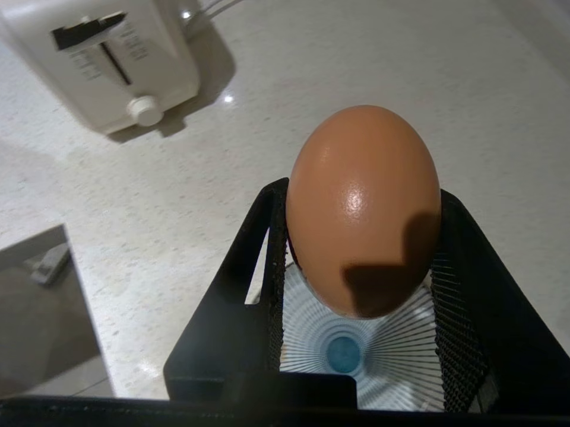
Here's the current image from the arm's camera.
How far into the scene is the blue-and-white striped ceramic plate at (x=397, y=354), counting from the camera?
Answer:
roughly 0.33 m
Need to know the nearer one: the surface at (x=192, y=341) or the surface at (x=149, y=120).
Answer:
the surface at (x=192, y=341)
Of the two, the surface at (x=365, y=31) and the surface at (x=224, y=298), which is closest to the camera?
Answer:
the surface at (x=224, y=298)
What is the direct line distance between the surface at (x=224, y=298) and the blue-and-white striped ceramic plate at (x=397, y=354)?
Answer:
roughly 0.29 m
Can you tell how far the surface at (x=168, y=112) is from the camera?
Answer:
roughly 0.46 m
Along the viewing direction, how far away is the surface at (x=549, y=67)?
Answer:
roughly 0.45 m
what is distance of the surface at (x=198, y=103) to the camera
Answer:
roughly 0.46 m
